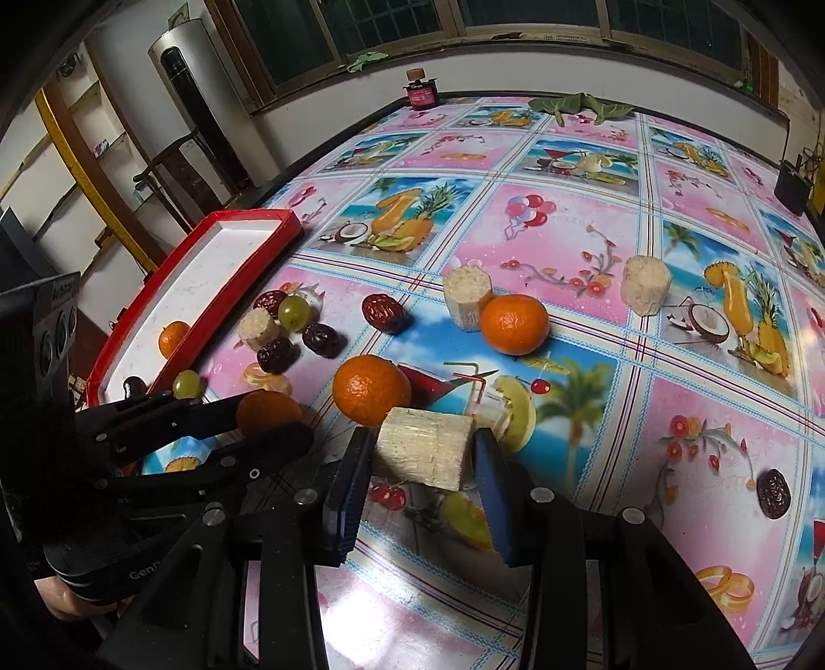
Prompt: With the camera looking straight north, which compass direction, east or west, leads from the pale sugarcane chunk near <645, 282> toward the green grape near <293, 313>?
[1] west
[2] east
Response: 1

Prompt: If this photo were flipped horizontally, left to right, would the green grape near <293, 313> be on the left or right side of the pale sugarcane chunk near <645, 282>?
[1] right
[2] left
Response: 1

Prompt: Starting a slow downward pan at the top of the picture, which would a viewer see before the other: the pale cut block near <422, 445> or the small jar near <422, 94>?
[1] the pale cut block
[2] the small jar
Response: 2

